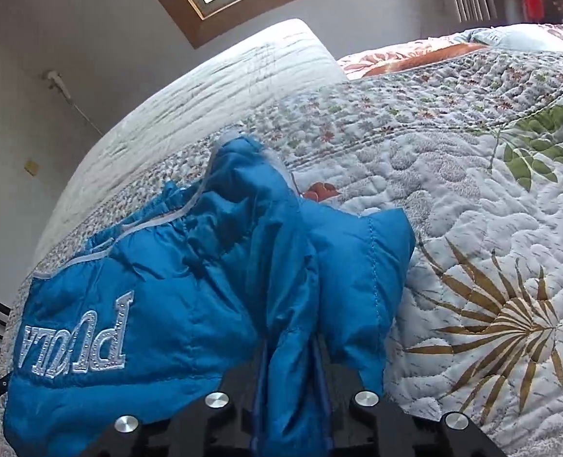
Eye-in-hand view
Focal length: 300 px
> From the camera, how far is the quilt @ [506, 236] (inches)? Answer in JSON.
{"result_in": 5.6}
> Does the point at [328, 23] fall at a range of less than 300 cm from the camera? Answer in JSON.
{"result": true}
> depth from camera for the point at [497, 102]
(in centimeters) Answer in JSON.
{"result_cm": 23.3}
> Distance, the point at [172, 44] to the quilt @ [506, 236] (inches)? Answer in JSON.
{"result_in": 71.1}
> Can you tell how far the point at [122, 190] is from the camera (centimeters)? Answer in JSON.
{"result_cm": 45.9}
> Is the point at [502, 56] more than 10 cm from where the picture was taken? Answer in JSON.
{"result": true}
